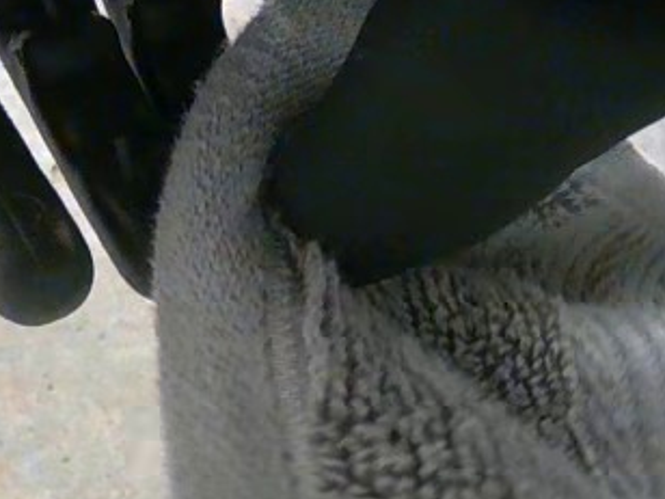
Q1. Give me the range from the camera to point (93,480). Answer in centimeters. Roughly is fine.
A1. Around 63 centimeters.

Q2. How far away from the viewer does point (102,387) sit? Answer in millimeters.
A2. Close to 668 millimeters.

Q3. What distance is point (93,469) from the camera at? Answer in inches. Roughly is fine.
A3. That's 25 inches.

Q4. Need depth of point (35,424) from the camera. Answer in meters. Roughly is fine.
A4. Depth: 0.65 meters.

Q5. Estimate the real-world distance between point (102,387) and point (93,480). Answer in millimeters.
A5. Roughly 75 millimeters in a straight line.

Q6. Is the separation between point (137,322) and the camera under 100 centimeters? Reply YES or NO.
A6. YES

